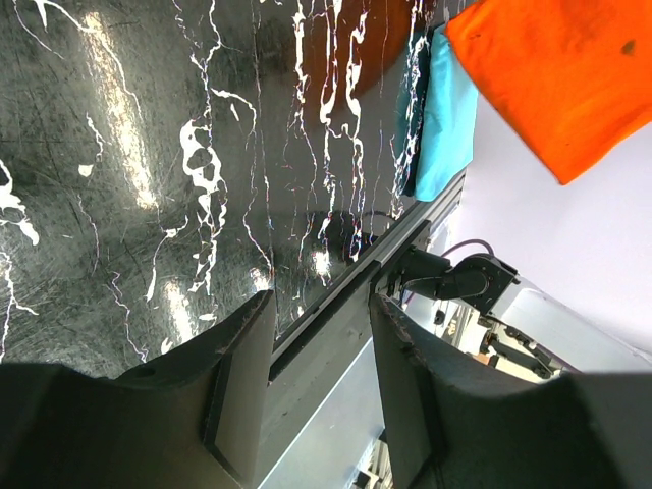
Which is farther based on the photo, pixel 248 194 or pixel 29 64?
pixel 248 194

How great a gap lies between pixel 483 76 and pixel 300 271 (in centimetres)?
29.8

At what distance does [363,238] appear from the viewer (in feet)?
1.488

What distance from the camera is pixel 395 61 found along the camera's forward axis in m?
0.387

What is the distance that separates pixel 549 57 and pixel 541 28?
0.031 m

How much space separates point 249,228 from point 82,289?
0.371 feet

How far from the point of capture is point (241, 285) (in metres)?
0.285

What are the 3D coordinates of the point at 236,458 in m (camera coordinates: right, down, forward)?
(-0.021, 0.049, 0.092)

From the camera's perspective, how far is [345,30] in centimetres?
29.8

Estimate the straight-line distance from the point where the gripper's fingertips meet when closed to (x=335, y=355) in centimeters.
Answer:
34.6

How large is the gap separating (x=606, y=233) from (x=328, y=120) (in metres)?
0.650

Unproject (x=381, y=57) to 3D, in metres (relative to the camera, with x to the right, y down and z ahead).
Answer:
(0.049, -0.173, 0.357)

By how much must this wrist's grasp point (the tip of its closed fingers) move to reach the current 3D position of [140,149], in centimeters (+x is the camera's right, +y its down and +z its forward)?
(-8.6, -6.6, 3.6)

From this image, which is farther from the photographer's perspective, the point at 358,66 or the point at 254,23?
the point at 358,66

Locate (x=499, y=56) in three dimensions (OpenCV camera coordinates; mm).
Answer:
(185, -207, 423)

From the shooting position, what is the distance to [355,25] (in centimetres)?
30.7

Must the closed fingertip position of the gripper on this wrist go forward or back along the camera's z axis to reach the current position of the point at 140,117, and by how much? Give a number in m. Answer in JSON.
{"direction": "forward", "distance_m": 0.031}

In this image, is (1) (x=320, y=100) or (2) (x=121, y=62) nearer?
(2) (x=121, y=62)

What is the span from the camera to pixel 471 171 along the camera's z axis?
79.1 centimetres

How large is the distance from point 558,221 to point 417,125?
43.3 cm

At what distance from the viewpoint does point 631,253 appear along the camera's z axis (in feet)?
2.329

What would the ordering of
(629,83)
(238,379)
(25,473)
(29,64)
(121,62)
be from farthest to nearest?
(629,83) > (121,62) > (29,64) > (238,379) > (25,473)

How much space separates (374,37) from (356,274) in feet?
0.814

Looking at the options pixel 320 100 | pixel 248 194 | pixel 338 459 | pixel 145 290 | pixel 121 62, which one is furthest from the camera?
pixel 338 459

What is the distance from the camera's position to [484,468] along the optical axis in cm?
5.4

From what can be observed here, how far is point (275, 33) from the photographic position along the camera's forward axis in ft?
0.777

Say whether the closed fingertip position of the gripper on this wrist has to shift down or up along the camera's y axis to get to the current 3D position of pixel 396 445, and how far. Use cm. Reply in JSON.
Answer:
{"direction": "down", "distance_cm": 3.2}
